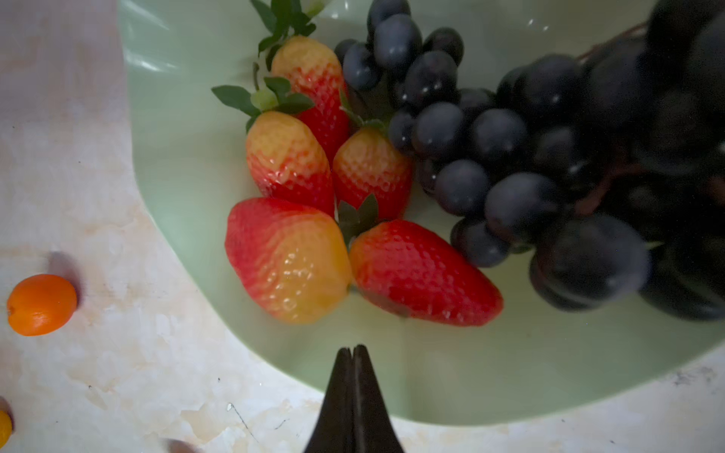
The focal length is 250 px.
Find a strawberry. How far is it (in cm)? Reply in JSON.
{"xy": [283, 244], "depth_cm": 8.5}
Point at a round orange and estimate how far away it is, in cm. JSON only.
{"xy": [56, 296], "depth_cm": 19.6}
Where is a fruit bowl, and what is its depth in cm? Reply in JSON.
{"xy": [547, 361], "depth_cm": 8.7}
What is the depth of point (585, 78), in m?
0.068
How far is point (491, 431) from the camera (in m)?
0.152
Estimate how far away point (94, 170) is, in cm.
19.4
